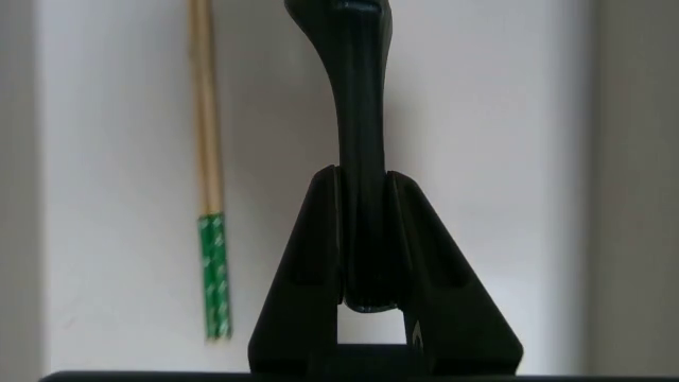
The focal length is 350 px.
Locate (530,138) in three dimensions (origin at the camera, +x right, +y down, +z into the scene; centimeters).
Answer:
(11.6, -3.1, 20.8)

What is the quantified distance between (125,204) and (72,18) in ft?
0.354

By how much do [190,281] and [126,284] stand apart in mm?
36

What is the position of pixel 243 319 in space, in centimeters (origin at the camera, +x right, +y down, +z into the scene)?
(-5.4, 7.5, 19.9)

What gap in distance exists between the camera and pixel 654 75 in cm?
16.3

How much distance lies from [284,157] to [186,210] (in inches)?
2.53

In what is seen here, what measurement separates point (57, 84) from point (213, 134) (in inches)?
3.56

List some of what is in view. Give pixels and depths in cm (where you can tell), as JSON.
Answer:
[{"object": "chopsticks", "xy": [209, 169], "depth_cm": 19.8}, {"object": "black utensil", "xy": [357, 64]}]

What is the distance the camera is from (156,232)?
0.651 ft

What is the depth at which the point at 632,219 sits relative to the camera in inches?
6.94

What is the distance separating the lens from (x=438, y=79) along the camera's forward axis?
0.679 feet

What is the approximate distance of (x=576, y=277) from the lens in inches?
8.04

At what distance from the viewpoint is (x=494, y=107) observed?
0.208m

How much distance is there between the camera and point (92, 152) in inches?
7.72

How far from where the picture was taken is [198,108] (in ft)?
0.653
